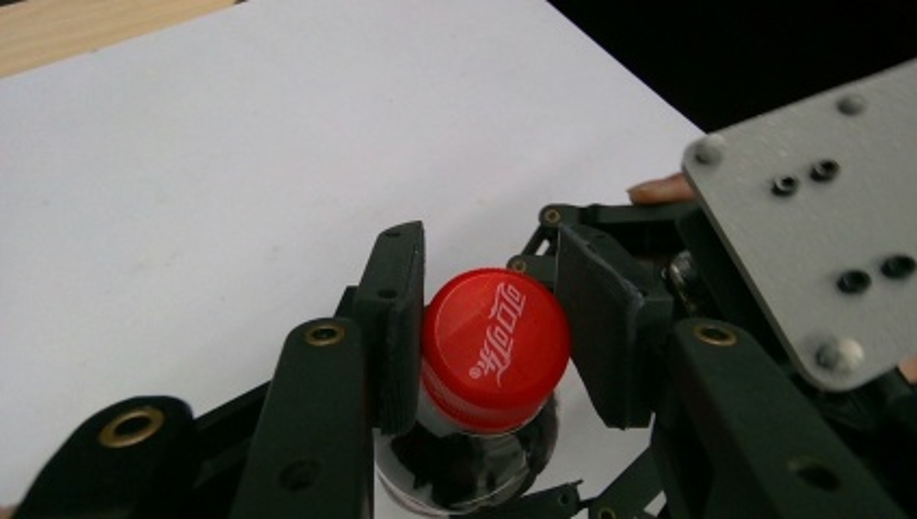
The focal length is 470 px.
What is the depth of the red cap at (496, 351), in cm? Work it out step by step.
Physical span ≈ 3.4 cm
Edges: (496, 269), (496, 433)
Span in the image = 433 - 269 = 164 px
Distance from the camera = focal length * physical span / span in the image = 470 * 3.4 / 164 = 9.7 cm
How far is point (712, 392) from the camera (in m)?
0.062
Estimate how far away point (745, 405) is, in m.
0.060
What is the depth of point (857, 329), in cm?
9.6
